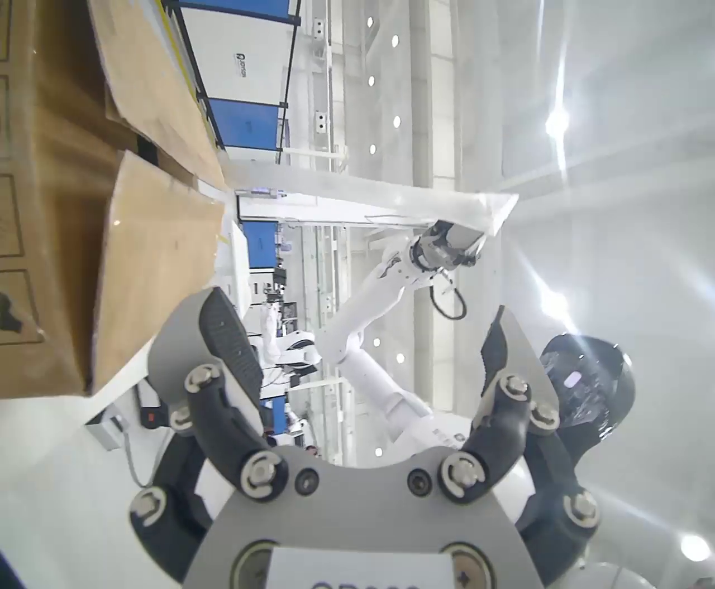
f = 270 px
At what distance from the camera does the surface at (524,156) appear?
408 cm
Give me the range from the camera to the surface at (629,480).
308 cm
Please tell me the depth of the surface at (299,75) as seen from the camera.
514 cm
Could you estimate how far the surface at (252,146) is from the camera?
418 cm
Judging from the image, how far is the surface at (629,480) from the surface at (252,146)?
717 cm
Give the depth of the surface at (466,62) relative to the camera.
460 cm
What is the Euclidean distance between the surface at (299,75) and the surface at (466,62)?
321 cm
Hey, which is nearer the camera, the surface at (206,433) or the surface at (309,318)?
the surface at (206,433)
